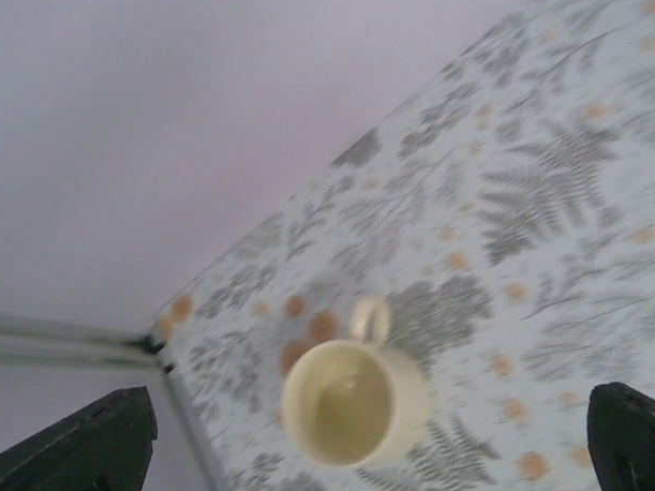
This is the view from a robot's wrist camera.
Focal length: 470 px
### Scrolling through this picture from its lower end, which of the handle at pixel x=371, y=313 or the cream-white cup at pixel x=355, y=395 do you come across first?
the cream-white cup

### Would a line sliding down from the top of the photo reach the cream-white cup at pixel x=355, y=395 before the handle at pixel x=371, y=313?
no

